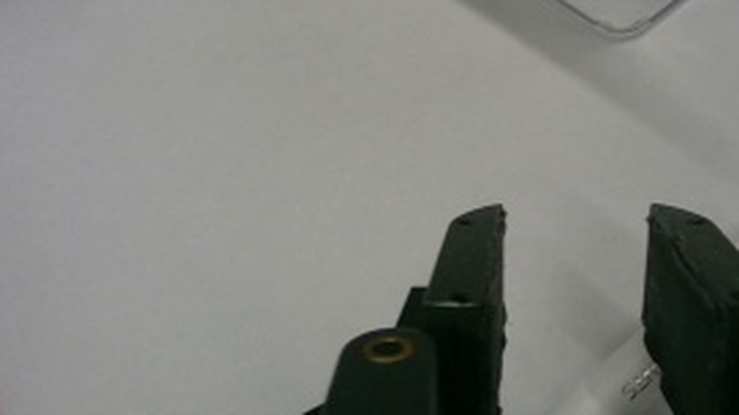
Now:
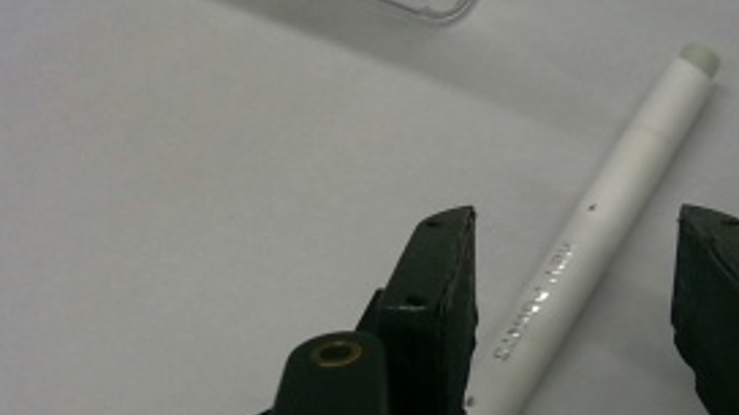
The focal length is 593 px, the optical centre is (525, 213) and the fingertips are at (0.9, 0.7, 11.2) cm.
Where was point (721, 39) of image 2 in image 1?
out of view
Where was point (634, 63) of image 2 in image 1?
out of view
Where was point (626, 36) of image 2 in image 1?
out of view
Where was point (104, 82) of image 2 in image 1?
[300, 20]
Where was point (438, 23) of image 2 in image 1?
[612, 37]
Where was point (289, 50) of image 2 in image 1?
[468, 29]
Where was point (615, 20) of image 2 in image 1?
out of view
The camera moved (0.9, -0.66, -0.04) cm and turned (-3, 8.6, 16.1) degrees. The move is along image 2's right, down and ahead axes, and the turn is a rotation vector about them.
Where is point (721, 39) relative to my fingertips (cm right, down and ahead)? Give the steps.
Same point in image 1: out of view, so can't triangulate
Estimated depth ≈ 15.7 cm
Right of the camera = (x - centre x) * depth / focal length = (721 - 525) * 15.7 / 593 = 5.2 cm
Down from the camera = (y - centre y) * depth / focal length = (39 - 213) * 15.7 / 593 = -4.6 cm
Offset = (right, down, depth) - fingertips = (5.2, -4.6, 15.7) - (0.9, 0.7, 11.2) = (4.3, -5.3, 4.5) cm
Is that point where the fingertips would close? no
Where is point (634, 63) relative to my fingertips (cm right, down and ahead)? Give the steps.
Same point in image 1: out of view, so can't triangulate
Estimated depth ≈ 15.8 cm
Right of the camera = (x - centre x) * depth / focal length = (634 - 525) * 15.8 / 593 = 2.9 cm
Down from the camera = (y - centre y) * depth / focal length = (63 - 213) * 15.8 / 593 = -4.0 cm
Offset = (right, down, depth) - fingertips = (2.9, -4.0, 15.8) - (0.9, 0.7, 11.2) = (2.0, -4.7, 4.6) cm
Is that point where the fingertips would close? no
